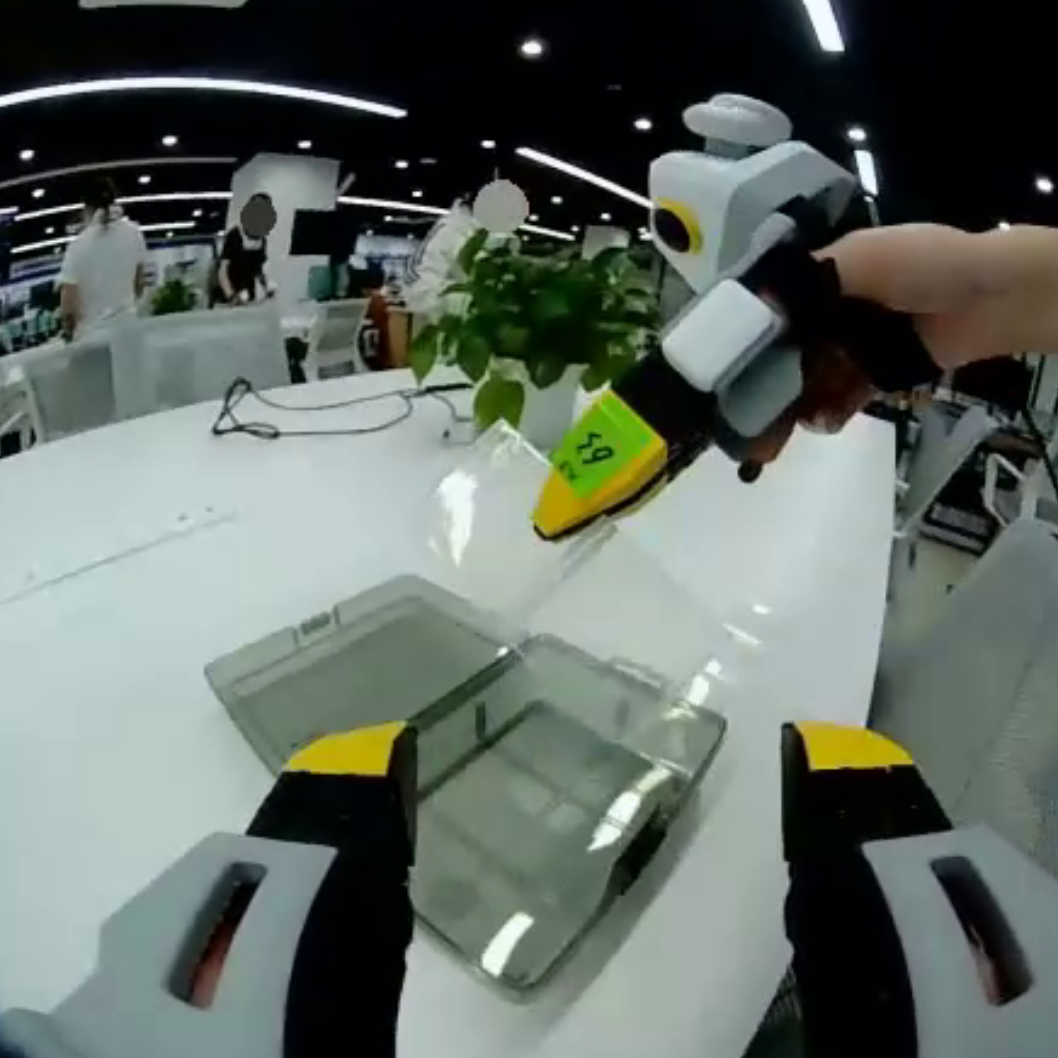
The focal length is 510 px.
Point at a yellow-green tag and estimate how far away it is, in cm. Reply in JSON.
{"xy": [607, 435], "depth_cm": 15.1}
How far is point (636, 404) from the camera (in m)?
0.149
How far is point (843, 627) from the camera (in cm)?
38.8
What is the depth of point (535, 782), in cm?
22.8
